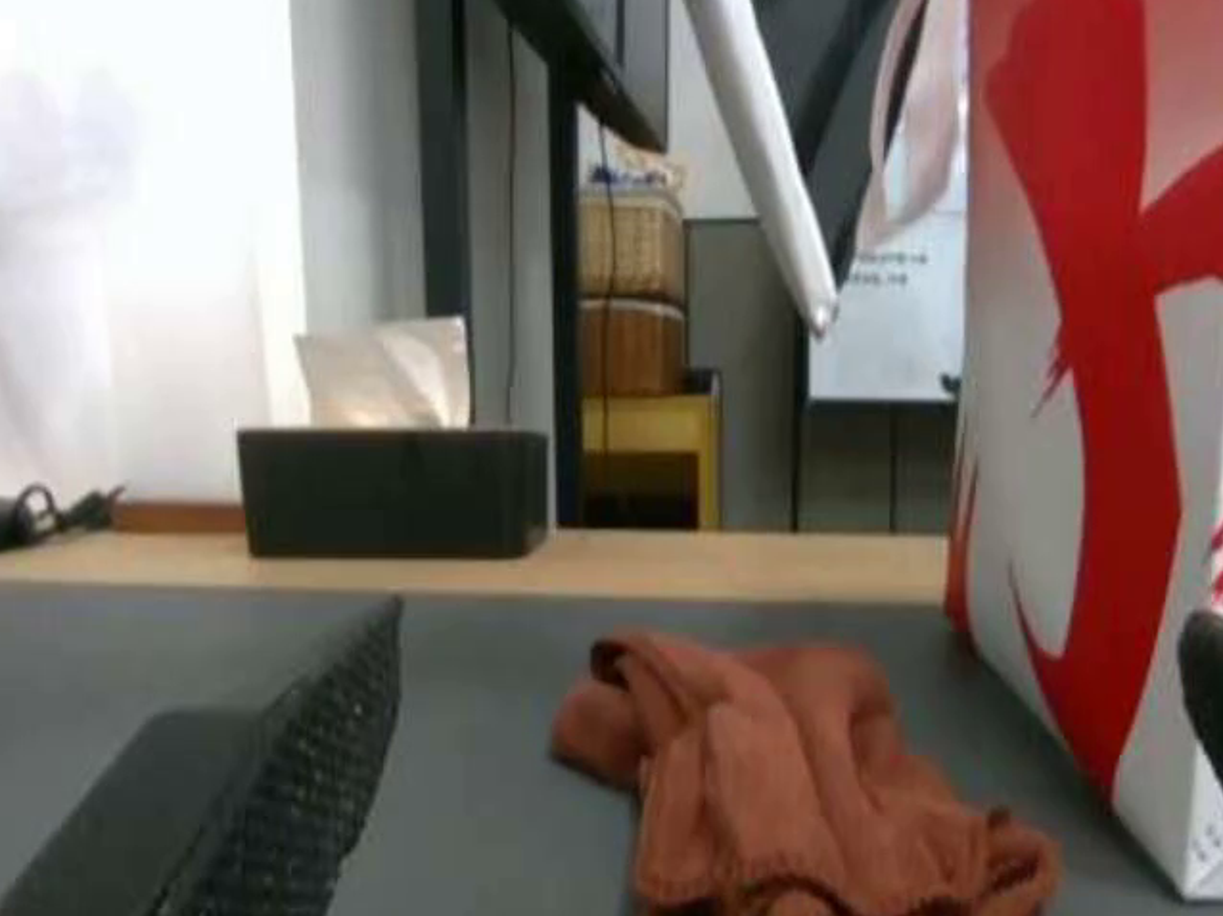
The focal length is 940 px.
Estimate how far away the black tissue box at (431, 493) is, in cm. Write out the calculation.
Physical span ~ 24.9 cm
Edge pixels: (243, 492), (546, 494)
Span in pixels = sqrt((546 - 243)**2 + (494 - 492)**2) = 303 px
Depth = focal length * physical span / span in pixels = 940 * 24.9 / 303 = 77.2 cm
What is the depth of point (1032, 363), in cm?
37.0
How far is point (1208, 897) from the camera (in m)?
0.286
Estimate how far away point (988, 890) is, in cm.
27.8
